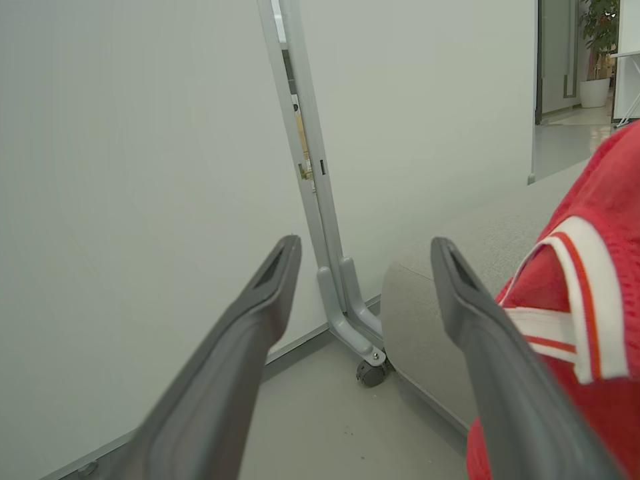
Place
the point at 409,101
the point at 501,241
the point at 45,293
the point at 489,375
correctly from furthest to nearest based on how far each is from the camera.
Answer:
the point at 409,101 > the point at 45,293 > the point at 501,241 > the point at 489,375

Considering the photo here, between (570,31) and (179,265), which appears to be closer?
(179,265)

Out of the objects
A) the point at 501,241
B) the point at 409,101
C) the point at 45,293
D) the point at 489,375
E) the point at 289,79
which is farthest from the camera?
the point at 409,101

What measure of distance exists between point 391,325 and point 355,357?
284 mm

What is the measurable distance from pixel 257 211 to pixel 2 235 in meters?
0.41

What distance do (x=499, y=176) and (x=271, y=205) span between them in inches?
34.10

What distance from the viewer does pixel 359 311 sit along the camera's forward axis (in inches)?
34.82

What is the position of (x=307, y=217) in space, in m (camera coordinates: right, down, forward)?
(-0.029, -0.054, 0.787)

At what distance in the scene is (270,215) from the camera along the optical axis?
2.426 ft

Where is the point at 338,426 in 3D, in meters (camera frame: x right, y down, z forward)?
(0.039, 0.384, 0.678)

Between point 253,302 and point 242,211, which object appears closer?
point 253,302

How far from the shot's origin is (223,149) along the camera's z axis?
2.169ft

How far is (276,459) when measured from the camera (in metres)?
0.65

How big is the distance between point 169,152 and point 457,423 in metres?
0.69

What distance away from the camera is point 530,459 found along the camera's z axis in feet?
0.17

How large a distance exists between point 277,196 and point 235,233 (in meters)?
0.12

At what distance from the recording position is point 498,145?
1084 mm

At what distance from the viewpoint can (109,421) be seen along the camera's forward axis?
67.1cm

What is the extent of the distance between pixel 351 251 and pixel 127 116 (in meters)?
0.56

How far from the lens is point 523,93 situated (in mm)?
1090

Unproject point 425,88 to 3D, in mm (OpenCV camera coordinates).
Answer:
(293, -423, 868)

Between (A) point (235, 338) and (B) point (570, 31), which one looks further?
(B) point (570, 31)

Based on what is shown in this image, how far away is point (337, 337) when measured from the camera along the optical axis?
85.2cm
